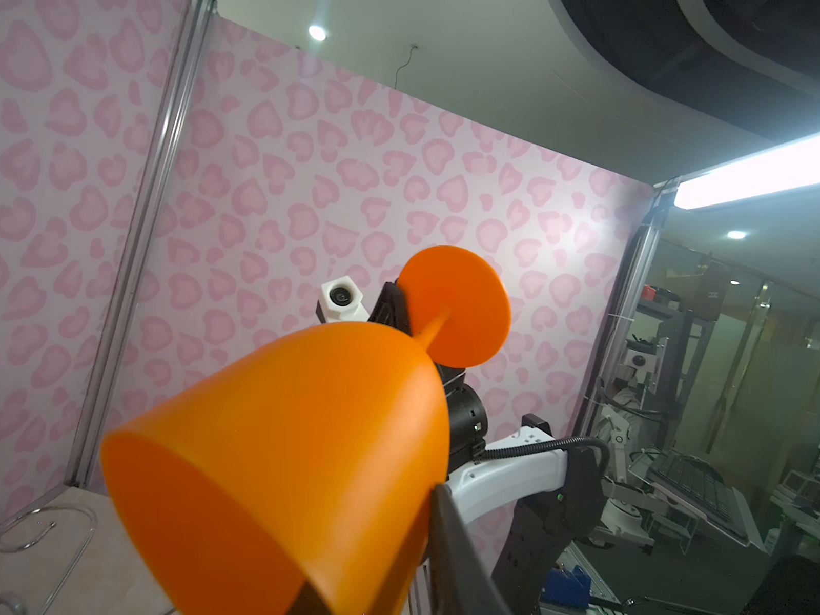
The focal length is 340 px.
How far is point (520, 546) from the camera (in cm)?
43.8
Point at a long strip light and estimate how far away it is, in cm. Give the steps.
Location: (763, 169)
Opposite edges: (783, 145), (796, 187)
Size in the image = √((796 − 783)² + (187 − 145)²) = 44 px
Physical size ≈ 6.5 cm
Depth = focal length × physical size ÷ size in the image = 340 × 6.5 ÷ 44 = 50.2 cm
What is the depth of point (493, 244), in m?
0.78
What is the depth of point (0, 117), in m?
0.43
